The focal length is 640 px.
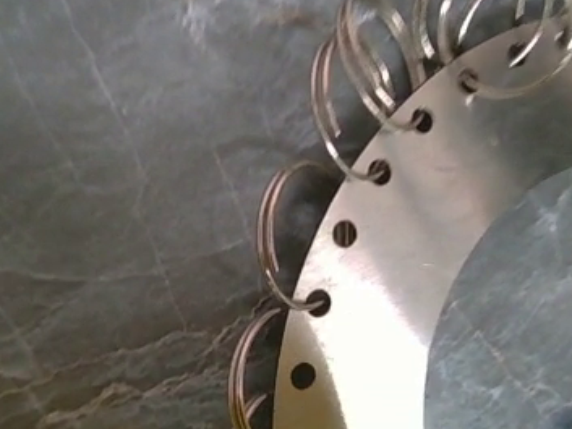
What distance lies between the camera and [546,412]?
129 mm

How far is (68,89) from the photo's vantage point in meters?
0.09

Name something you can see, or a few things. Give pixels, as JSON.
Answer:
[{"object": "broad metal ring", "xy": [490, 196]}]

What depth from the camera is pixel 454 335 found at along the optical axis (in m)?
0.12

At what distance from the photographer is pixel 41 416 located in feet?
0.29

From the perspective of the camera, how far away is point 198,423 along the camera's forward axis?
0.320 ft

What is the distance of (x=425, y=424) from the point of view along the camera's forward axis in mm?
116

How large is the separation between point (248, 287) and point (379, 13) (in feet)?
0.17

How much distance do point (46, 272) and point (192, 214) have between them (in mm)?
22

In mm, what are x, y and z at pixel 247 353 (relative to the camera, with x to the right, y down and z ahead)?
(-6, 22, 99)

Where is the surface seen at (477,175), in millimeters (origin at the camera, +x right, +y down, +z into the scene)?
(34, -7, 113)

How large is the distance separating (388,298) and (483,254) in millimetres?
25

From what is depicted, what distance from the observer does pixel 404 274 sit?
0.351 feet

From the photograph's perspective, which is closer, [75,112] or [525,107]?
[75,112]

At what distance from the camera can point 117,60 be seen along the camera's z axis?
0.09 metres

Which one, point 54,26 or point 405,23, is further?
point 405,23
